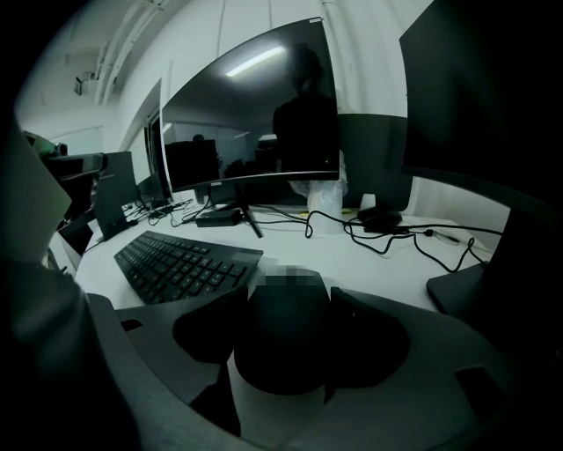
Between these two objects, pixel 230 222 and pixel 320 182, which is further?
pixel 230 222

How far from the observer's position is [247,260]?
0.545 ft

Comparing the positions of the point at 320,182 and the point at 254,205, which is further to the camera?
the point at 254,205

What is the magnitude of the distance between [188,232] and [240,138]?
28.1cm

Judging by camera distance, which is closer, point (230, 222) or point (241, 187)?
point (230, 222)

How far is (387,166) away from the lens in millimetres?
259

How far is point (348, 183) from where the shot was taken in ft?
1.043

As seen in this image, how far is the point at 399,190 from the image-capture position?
269mm

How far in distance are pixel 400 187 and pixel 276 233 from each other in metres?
0.325

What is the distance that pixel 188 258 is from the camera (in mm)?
172

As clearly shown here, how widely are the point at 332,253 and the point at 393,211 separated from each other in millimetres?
198

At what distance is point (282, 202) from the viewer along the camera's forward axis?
1.361 ft

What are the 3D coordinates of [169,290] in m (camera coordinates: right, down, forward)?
(-0.143, 0.080, 0.121)

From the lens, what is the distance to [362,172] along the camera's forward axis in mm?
290

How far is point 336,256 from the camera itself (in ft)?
0.643

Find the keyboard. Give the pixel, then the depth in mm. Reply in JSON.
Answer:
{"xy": [181, 264], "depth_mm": 160}

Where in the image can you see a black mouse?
(287,340)

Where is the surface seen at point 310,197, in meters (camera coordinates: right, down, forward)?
(0.052, -0.058, 0.281)

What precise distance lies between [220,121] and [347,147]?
0.313m
